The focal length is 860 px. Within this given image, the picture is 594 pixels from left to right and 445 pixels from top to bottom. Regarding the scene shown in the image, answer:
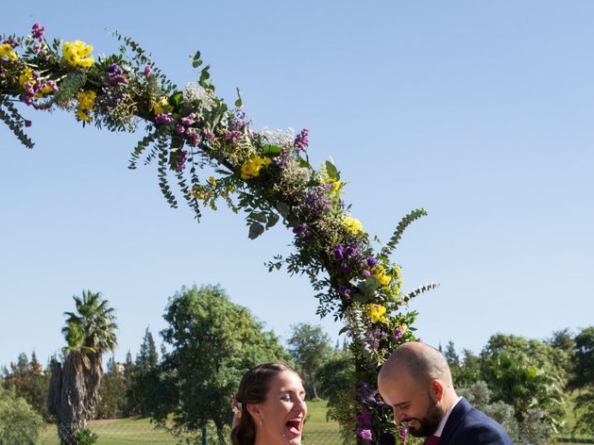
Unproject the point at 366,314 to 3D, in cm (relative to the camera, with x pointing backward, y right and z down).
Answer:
(-650, 53, 70)

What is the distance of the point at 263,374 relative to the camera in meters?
4.48

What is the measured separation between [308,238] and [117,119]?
1.68 m

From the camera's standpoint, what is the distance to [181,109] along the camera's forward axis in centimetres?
645

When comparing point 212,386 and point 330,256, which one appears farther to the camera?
point 212,386

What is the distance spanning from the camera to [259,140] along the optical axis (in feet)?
21.7

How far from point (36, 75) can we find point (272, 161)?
6.05ft

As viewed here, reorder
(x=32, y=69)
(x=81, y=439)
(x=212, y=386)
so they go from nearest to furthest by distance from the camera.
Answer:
1. (x=32, y=69)
2. (x=81, y=439)
3. (x=212, y=386)

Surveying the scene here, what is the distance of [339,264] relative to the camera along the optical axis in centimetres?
661

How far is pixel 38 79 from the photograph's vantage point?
627 cm

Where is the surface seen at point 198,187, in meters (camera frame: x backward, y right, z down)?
(-6.65, -0.76, -0.27)

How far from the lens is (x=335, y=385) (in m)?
60.9

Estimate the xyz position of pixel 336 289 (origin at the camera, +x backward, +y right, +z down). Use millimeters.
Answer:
(-6628, 306, 521)

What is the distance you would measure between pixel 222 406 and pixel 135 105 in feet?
153

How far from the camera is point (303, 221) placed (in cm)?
659

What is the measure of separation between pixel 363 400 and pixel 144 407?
50862mm

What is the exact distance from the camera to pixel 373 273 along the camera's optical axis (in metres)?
6.57

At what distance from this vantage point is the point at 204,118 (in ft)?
21.2

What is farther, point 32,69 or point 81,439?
point 81,439

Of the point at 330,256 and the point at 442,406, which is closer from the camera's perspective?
the point at 442,406

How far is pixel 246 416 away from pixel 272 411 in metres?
0.18

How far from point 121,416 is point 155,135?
249 ft

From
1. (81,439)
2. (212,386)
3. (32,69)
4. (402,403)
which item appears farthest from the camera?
(212,386)
